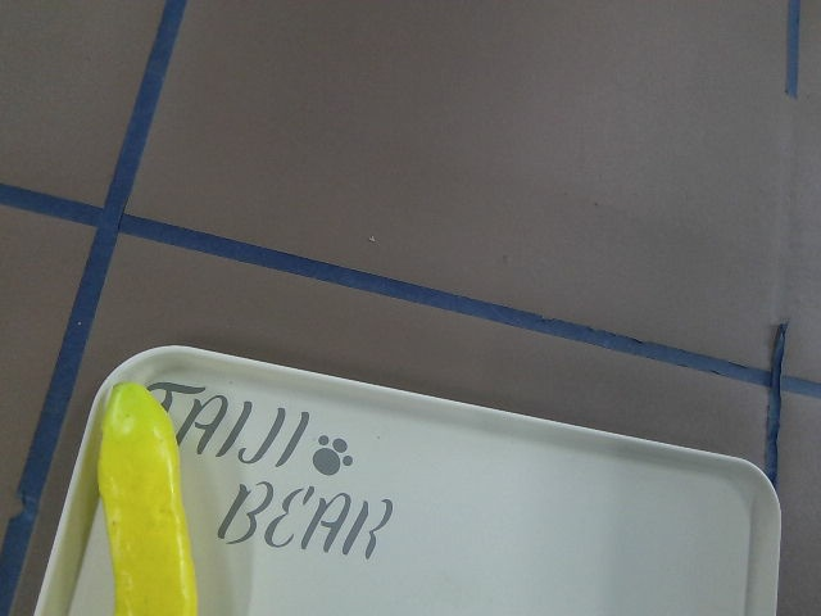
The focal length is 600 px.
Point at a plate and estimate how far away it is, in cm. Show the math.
Location: (513, 515)
Edges: (72, 480), (769, 480)
Apparent span = 769 - 72 = 697 px
Actual span: about 37.6 cm
Depth = focal length * actual span / apparent span = 600 * 37.6 / 697 = 32.4 cm
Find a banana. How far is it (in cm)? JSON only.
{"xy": [148, 515], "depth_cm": 24.4}
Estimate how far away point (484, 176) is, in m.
0.348
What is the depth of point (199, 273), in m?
0.298
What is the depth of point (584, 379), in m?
0.345
